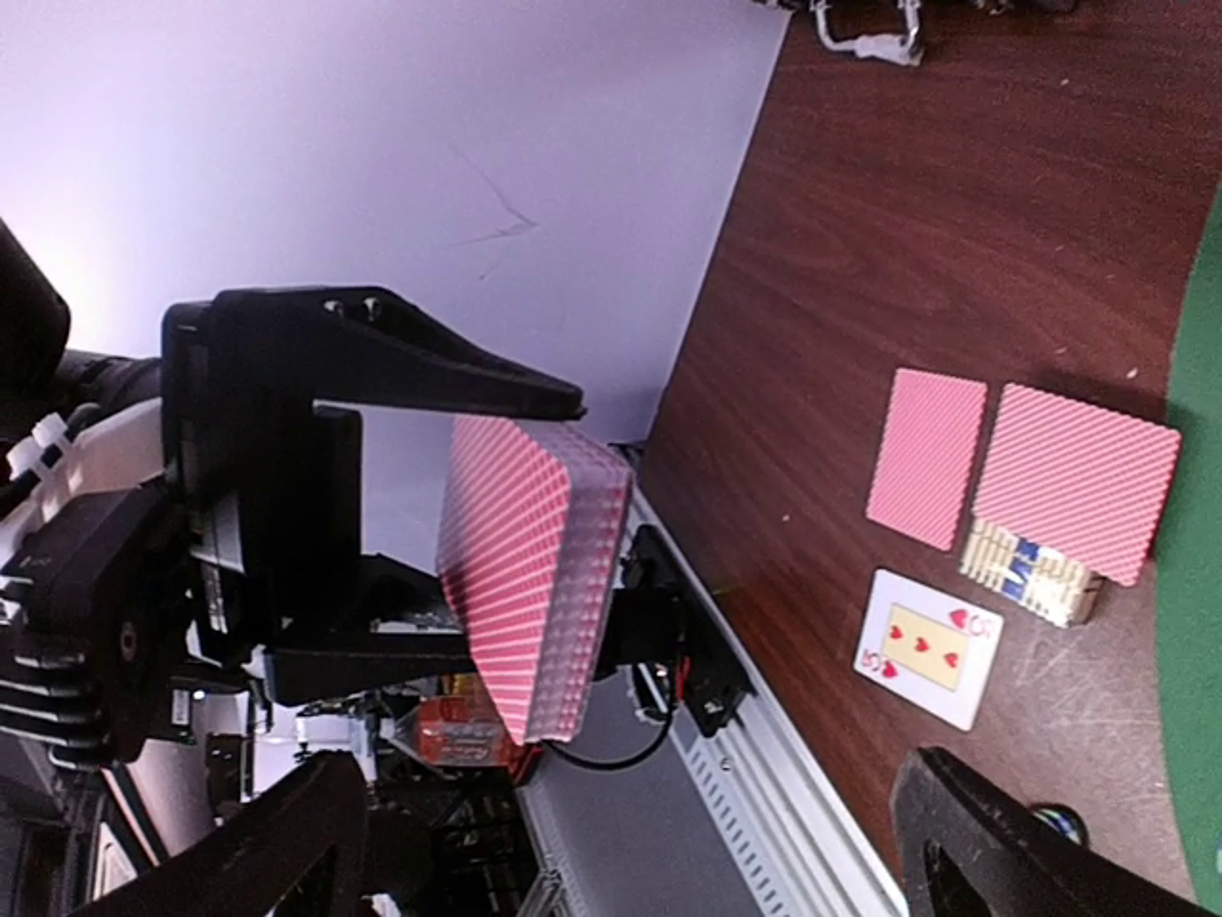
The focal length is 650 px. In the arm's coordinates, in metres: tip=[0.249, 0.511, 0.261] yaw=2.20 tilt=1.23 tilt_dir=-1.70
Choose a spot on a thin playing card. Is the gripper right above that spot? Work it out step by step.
Thin playing card: pixel (927, 648)
Going straight down, the gripper lands at: (1163, 651)
Offset right in the picture ≈ -0.132 m
Offset up in the picture ≈ 0.012 m
Picture right, in the arm's axes = (cos(yaw), sin(yaw)) = (cos(2.20), sin(2.20)) = (-0.589, 0.808)
Picture up, in the arm's axes = (-sin(yaw), cos(yaw)) = (-0.808, -0.589)
Move = offset right × picture right + offset up × picture up = -0.132 × (-0.589, 0.808) + 0.012 × (-0.808, -0.589) = (0.068, -0.114) m
New position = tip + move = (0.249, 0.511) + (0.068, -0.114) = (0.317, 0.397) m
Length of the move = √(0.068² + (-0.114)²) = 0.133 m
Lined up (within 0.02 m)? 0.133 ≥ 0.02, so no
